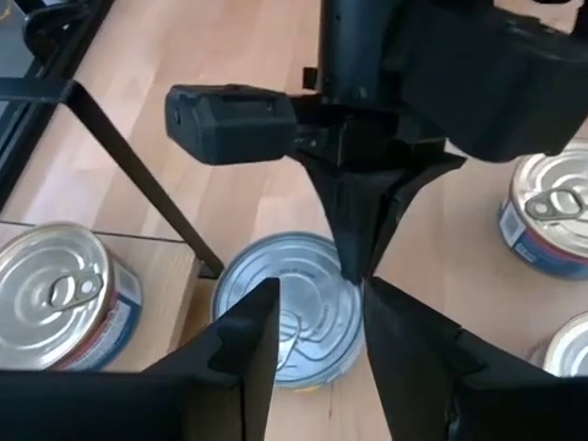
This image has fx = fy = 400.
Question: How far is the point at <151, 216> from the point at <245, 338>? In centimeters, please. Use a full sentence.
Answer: The vector from the point at <151, 216> to the point at <245, 338> has a length of 28 cm.

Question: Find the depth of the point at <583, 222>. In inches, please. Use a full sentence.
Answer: Along the camera's viewing axis, the point at <583, 222> is 9 in out.

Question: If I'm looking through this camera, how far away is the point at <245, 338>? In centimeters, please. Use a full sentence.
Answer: The point at <245, 338> sits 7 cm from the camera.

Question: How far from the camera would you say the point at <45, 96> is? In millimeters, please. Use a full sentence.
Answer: The camera is separated from the point at <45, 96> by 138 mm.

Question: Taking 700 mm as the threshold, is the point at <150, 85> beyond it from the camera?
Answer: no

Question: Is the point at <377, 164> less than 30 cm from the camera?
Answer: yes

